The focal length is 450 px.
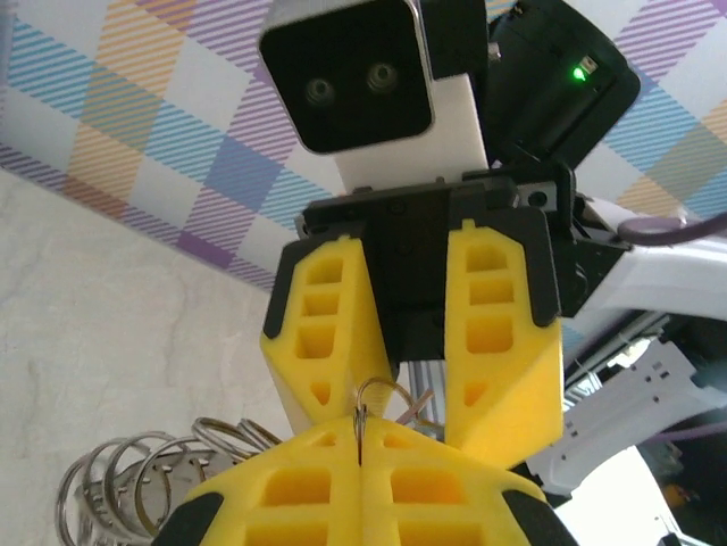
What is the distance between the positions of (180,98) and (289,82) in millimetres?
528

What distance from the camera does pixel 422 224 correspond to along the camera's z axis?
0.487 ft

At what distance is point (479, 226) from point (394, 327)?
57mm

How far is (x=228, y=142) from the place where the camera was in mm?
612

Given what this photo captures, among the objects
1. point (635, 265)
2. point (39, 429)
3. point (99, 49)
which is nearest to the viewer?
point (635, 265)

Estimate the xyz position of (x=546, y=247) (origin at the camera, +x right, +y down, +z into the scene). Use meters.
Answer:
(0.048, -0.007, 0.114)

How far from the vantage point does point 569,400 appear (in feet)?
2.704

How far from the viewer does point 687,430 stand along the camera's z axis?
0.406m

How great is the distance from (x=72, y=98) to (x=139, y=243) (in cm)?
20.5

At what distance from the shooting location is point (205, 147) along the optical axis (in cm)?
61.5

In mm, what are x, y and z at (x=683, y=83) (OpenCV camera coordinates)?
(410, -240, 555)

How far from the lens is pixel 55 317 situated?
46.3 cm

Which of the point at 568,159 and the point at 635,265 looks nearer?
the point at 568,159

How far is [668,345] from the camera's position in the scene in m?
0.402

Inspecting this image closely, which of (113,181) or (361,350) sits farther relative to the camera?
(113,181)

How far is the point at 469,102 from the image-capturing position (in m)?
0.133

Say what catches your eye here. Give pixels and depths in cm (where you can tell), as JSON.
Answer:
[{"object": "thin wire ring", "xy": [379, 399]}, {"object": "green light", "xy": [581, 74], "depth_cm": 18.3}]

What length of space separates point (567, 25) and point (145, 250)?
56.4 cm
